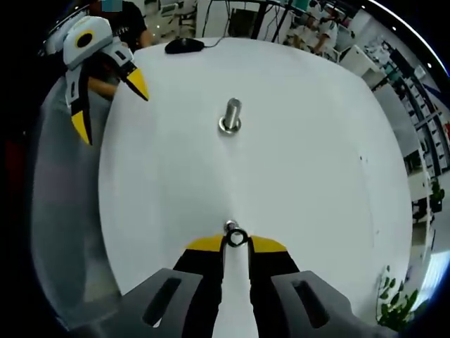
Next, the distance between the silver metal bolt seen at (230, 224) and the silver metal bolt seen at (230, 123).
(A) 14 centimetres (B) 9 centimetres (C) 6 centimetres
A
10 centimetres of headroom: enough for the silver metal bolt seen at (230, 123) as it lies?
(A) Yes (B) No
A
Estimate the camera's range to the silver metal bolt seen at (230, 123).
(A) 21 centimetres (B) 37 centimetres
A
